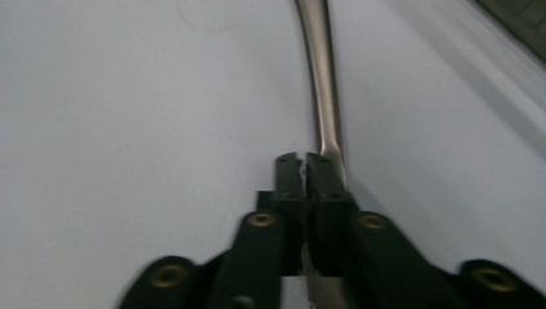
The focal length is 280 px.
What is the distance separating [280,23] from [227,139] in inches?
2.46

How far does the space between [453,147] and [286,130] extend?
2.82 inches

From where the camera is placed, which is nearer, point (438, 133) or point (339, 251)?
point (339, 251)

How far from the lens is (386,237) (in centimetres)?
6.2

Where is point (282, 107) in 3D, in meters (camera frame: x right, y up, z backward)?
(0.005, 0.021, -0.126)

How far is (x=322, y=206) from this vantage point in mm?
73

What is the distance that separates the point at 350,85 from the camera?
12.6 centimetres

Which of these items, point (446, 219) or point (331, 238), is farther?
point (446, 219)

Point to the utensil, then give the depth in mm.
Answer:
(322, 77), 127 mm

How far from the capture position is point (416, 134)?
120 mm

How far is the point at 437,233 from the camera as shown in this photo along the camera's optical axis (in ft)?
0.36

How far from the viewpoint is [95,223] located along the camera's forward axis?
11.8 centimetres

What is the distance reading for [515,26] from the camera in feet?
0.41

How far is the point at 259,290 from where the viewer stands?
0.05m

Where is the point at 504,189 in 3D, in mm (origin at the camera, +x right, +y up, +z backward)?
(95, -15, -114)

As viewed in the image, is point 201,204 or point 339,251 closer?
point 339,251

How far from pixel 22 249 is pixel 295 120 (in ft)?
0.42

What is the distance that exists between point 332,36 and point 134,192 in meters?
0.12
